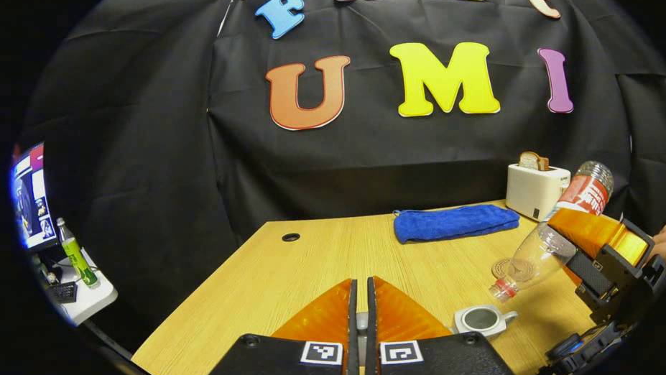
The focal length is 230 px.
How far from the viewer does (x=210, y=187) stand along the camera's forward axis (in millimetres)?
747

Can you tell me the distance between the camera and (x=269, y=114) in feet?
2.433

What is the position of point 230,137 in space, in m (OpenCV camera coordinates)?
(-0.378, -0.203, 0.767)

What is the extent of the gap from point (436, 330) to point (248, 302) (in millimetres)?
372

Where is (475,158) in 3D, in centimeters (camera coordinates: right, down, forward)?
(44.2, -10.5, 61.6)

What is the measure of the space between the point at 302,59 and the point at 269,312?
0.844 meters

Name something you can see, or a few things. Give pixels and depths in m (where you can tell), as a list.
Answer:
- bottle (539, 251)
- teapot (482, 320)
- coaster (502, 266): 0.334 m
- table (253, 281): 0.409 m

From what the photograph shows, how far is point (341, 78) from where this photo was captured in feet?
2.249

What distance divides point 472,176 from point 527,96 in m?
0.398

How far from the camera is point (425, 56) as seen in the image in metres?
0.587

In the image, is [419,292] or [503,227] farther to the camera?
[503,227]

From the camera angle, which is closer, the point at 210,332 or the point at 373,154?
the point at 210,332

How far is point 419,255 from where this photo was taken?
457 millimetres

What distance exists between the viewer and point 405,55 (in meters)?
0.605

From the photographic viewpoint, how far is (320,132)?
0.713m

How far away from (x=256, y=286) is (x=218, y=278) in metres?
0.105

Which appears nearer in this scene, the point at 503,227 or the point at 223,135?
the point at 503,227

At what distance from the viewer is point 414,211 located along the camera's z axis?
0.633 m
